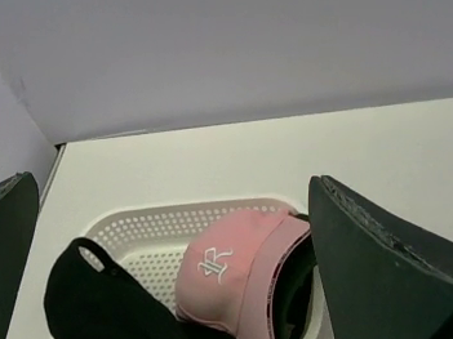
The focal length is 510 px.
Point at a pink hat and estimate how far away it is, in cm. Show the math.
Pixel: (230, 267)
Edges: (222, 329), (256, 210)
Size in the image = √((256 - 222)² + (329 - 210)²) = 124 px
Actual size ≈ 15.1 cm
Distance from the camera = focal length × actual size / size in the image = 510 × 15.1 / 124 = 62.1 cm
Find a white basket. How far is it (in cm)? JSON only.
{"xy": [147, 240], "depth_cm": 78.8}
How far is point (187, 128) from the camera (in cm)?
98.3
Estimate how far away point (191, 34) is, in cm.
82.3
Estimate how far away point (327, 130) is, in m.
0.862
